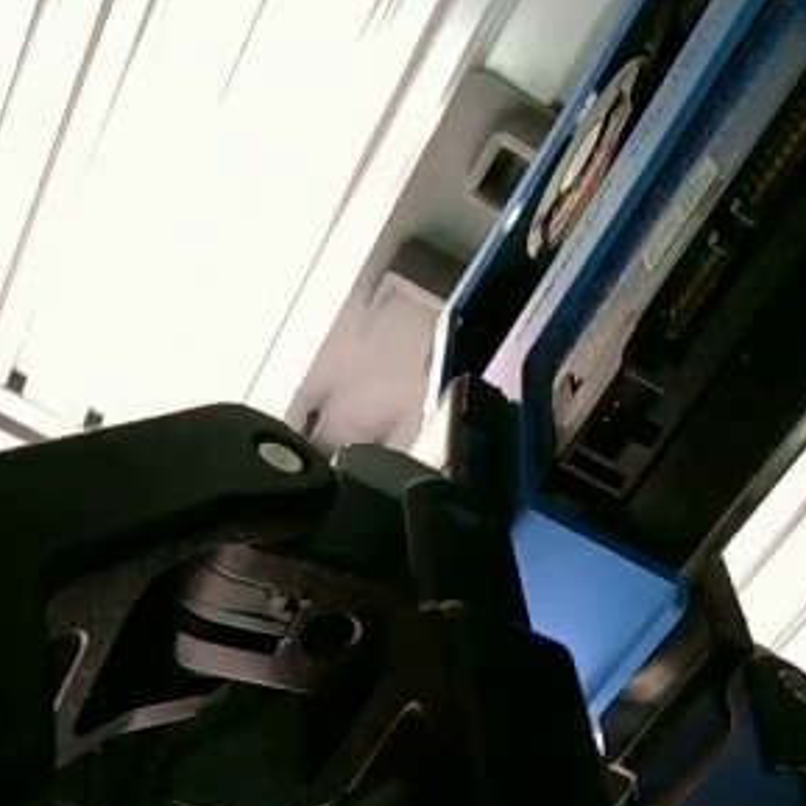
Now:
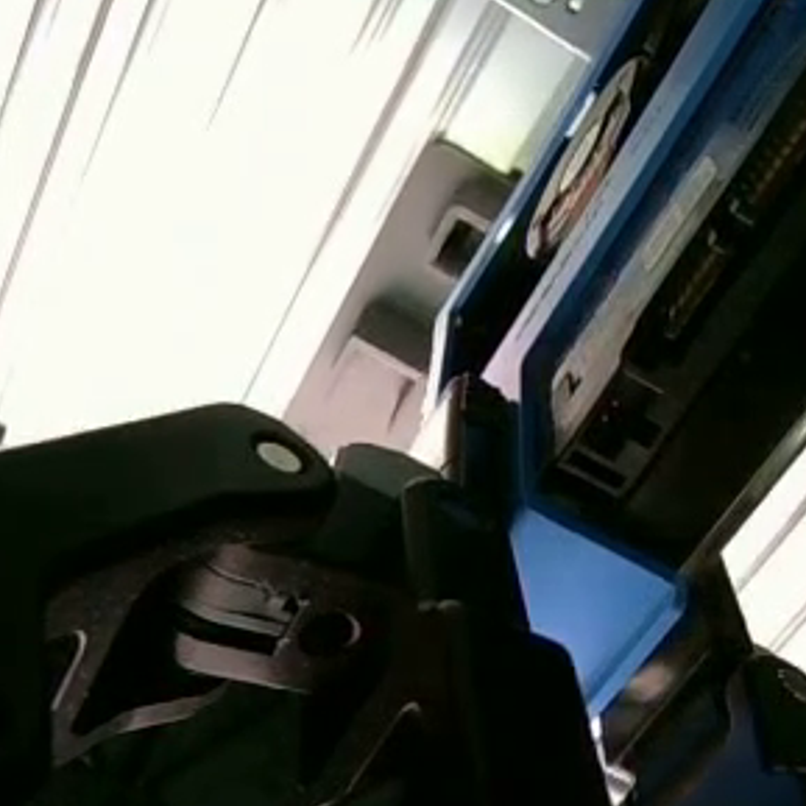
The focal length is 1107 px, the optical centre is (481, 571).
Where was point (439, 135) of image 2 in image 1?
[478, 65]
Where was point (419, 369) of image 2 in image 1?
hidden
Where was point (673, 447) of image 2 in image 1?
moved
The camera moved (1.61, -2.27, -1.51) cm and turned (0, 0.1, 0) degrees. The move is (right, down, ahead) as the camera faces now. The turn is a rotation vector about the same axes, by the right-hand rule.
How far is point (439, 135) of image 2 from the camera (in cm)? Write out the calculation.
In image 1: (478, 65)
Lens distortion: small
Without the rotation = (478, 65) rotated by (0, -0.1, 0) degrees = (476, 65)
Disparity in y = 65 - 135 = -70 px
Pixels from centre = 65 - 571 = -506 px
Depth = (focal length · move down - pixels from centre · move ahead) / disparity = (1107 · (-2.27) - (-506) · (-1.51)) / (-70) = (-2512.89 - 764.06) / (-70) = -3276.95 / (-70) = 46.8 cm
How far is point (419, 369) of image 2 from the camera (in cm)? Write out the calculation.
In image 1: hidden, so can't triangulate
Estimated depth ≈ 46.6 cm
